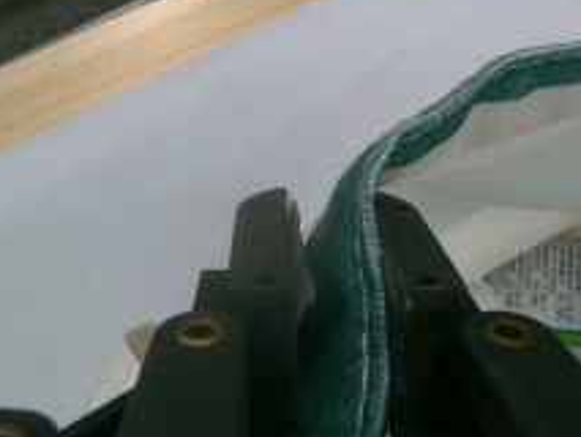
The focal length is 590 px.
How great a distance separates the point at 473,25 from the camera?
1.202ft

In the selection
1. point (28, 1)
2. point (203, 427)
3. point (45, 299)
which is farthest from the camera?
point (28, 1)

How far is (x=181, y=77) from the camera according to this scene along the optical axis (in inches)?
13.15

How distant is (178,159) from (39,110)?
9.9 centimetres

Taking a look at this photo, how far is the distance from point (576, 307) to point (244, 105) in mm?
191

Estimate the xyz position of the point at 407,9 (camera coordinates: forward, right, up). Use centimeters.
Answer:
(36.9, 7.3, 13.0)

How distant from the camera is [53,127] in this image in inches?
12.29

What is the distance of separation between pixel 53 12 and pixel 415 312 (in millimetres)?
1315

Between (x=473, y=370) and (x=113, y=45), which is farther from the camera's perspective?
(x=113, y=45)

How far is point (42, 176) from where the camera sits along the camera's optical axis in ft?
0.978

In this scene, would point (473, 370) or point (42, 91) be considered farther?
point (42, 91)

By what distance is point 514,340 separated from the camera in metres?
0.072

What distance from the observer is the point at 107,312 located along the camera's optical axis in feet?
0.884

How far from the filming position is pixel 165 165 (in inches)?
12.09

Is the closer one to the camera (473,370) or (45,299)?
(473,370)

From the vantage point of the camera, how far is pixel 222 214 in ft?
0.973

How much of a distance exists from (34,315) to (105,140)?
98mm

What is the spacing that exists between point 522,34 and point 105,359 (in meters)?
0.304

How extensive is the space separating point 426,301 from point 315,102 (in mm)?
266

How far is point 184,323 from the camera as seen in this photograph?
7.4cm

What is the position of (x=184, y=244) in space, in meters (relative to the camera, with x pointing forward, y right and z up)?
(0.287, -0.052, -0.012)

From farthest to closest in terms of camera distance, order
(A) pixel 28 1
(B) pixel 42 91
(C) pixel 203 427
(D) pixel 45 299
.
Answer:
(A) pixel 28 1
(B) pixel 42 91
(D) pixel 45 299
(C) pixel 203 427

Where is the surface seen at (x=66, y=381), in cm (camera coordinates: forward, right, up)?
(25.4, -9.7, -7.0)
